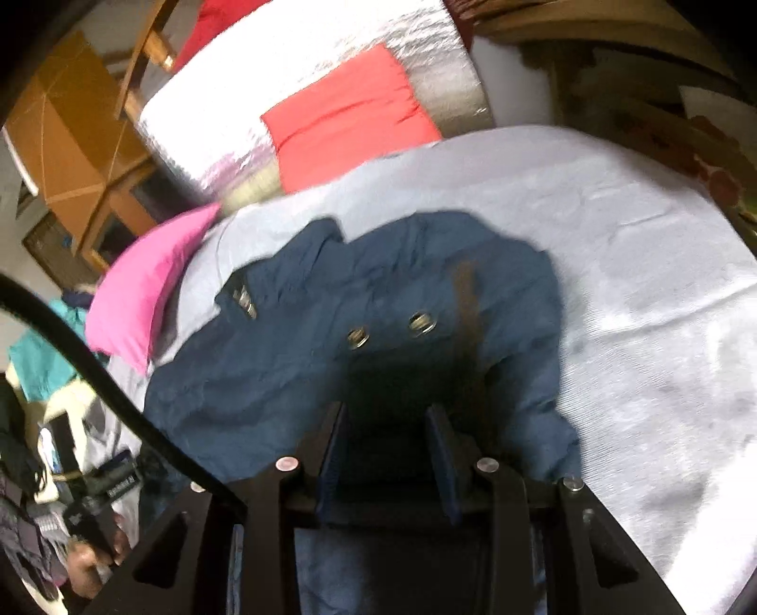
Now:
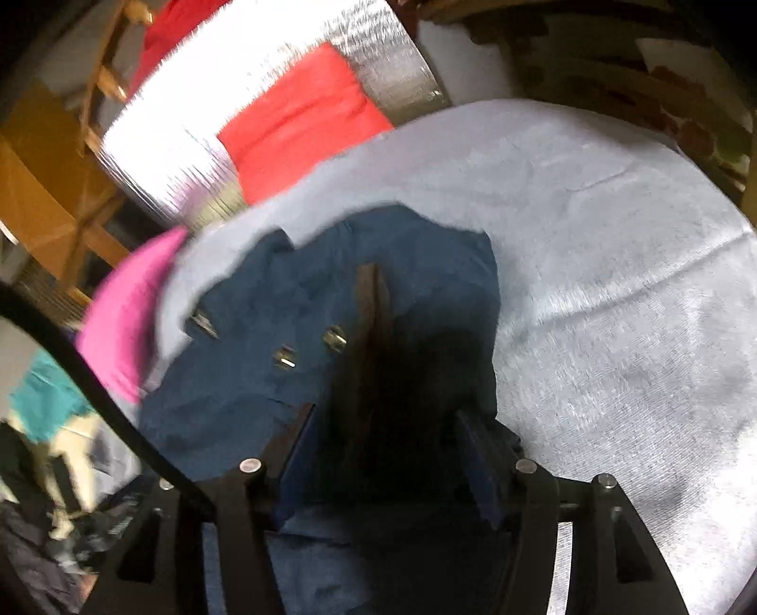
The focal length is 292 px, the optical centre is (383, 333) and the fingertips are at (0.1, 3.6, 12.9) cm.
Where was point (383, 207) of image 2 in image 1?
[451, 211]
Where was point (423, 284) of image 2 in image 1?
[500, 288]
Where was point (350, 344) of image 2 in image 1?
[437, 331]
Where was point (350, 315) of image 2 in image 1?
[437, 308]
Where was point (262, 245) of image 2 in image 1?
[315, 229]
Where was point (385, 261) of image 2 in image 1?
[467, 262]
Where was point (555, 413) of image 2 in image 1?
[603, 416]
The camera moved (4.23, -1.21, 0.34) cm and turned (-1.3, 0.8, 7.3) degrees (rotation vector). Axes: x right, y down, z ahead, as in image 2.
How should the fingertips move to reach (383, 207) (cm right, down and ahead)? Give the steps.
Match in image 1: (451, 211)
Lens distortion: too large to triangulate
Depth by eye ~ 21.4 cm
Right of the camera ~ 0.0 cm
Down from the camera ~ -9.8 cm
Offset = (right, down, depth) - fingertips = (0.0, -9.8, 21.4) - (0.1, 3.6, 12.9) = (-0.1, -13.4, 8.5) cm
If I closed now, would that point be between the fingertips? no
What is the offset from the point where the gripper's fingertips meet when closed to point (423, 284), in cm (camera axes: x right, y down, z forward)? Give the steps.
Match in image 1: (500, 288)
Lens distortion: too large to triangulate
Depth by eye ~ 16.1 cm
Right of the camera = (x - centre x) * depth / focal length = (423 - 383) * 16.1 / 292 = 2.2 cm
Down from the camera = (y - centre y) * depth / focal length = (284 - 333) * 16.1 / 292 = -2.7 cm
Offset = (right, down, depth) - fingertips = (2.2, -2.7, 16.1) - (0.1, 3.6, 12.9) = (2.1, -6.3, 3.2) cm
If I closed now, would that point be between the fingertips? no
